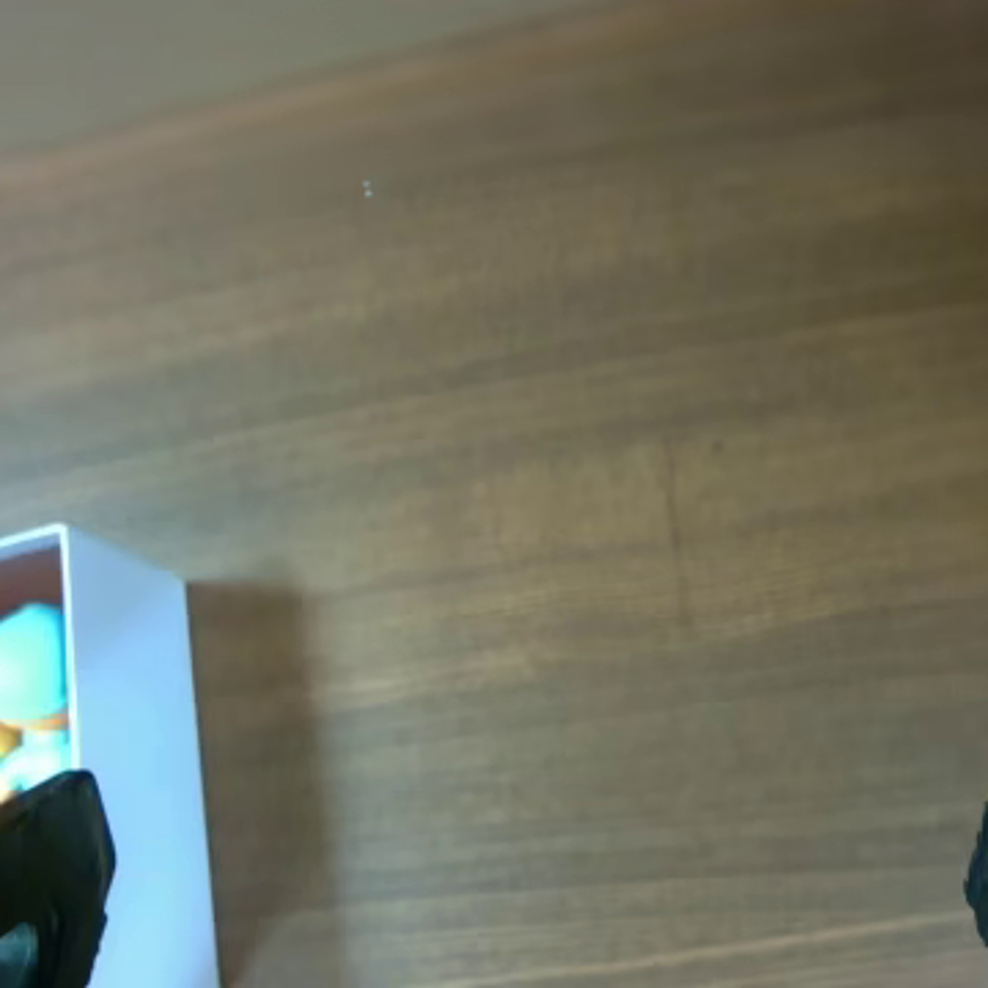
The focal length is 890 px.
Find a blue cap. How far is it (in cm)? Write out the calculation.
Pixel: (12, 676)
Endpoints: (17, 610), (17, 723)
Span in the image = 723 - 610 = 113 px
Actual span ≈ 4.4 cm
Depth = focal length × actual span / span in the image = 890 × 4.4 / 113 = 34.7 cm
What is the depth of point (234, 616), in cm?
42.9
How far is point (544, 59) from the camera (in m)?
0.526
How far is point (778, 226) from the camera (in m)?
0.462
